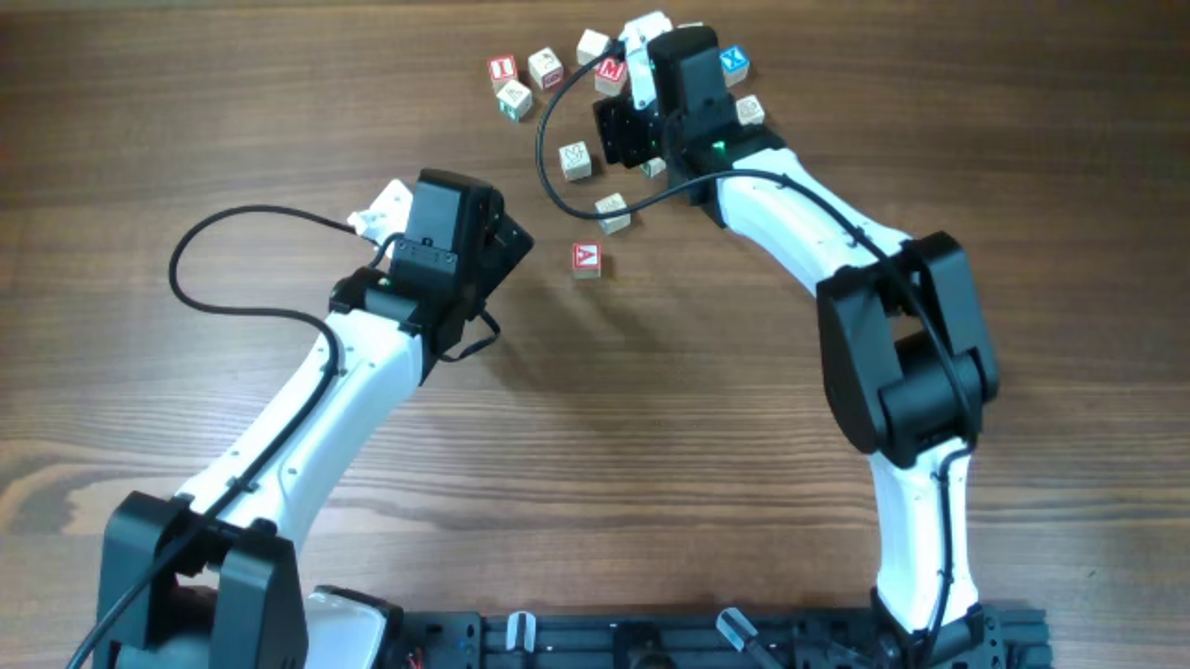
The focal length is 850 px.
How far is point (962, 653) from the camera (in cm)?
68.6
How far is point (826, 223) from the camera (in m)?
0.581
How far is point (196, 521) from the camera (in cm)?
43.5
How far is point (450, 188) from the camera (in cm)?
61.8
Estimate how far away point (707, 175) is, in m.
0.690
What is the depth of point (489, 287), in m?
0.762
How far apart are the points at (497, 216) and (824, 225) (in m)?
0.309
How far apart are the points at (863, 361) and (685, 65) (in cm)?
30.9
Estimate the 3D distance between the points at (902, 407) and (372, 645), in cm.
43.8
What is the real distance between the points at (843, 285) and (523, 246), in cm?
33.5
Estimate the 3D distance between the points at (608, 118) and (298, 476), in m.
0.518
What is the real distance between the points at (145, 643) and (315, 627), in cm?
13.6
